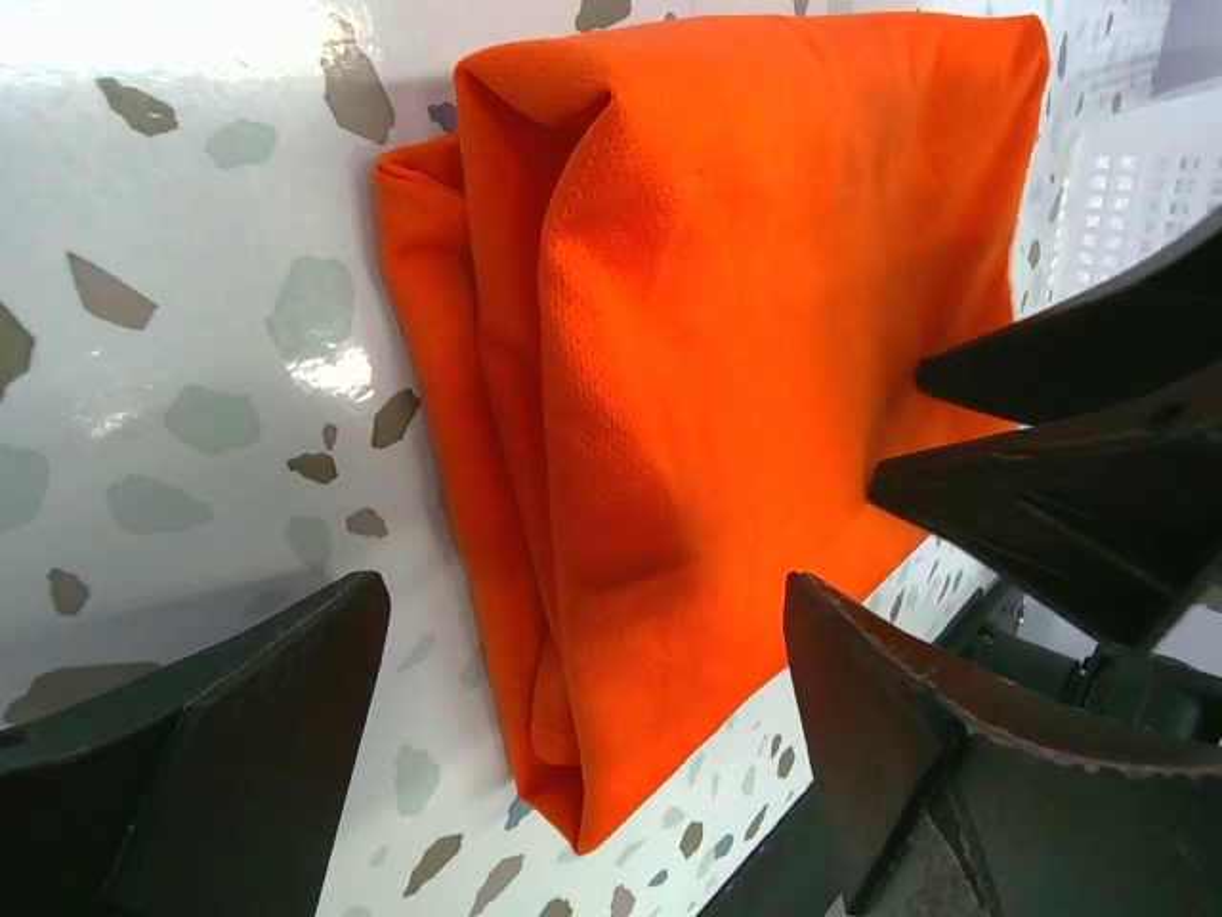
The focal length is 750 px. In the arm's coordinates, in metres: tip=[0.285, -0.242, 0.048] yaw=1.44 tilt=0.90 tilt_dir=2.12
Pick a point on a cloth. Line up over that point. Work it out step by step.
Cloth: at (680, 258)
Spot straight below the gripper: (539, 565)
Offset right in the image ≈ 0.024 m
Offset up in the image ≈ 0.063 m
Image right, in the arm's axes = (cos(yaw), sin(yaw)) = (cos(1.44), sin(1.44)) = (0.130, 0.991)
Image up, in the arm's axes = (-sin(yaw), cos(yaw)) = (-0.991, 0.130)
Move = offset right × image right + offset up × image up = 0.024 × (0.130, 0.991) + 0.063 × (-0.991, 0.130) = (-0.059, 0.032) m
Target = tip + move = (0.285, -0.242) + (-0.059, 0.032) = (0.226, -0.210) m
Distance to move = √((-0.059)² + 0.032²) = 0.067 m
Lined up before moving (within 0.02 m)? 0.067 ≥ 0.02, so no
